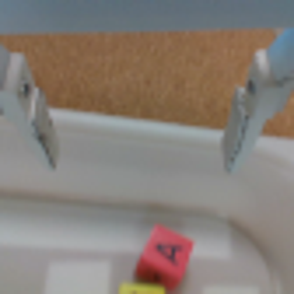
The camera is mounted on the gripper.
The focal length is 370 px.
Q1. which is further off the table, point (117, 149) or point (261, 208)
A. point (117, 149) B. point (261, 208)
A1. A

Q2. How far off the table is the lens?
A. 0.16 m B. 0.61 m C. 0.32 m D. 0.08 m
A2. C

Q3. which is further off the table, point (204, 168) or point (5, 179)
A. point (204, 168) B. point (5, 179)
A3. A

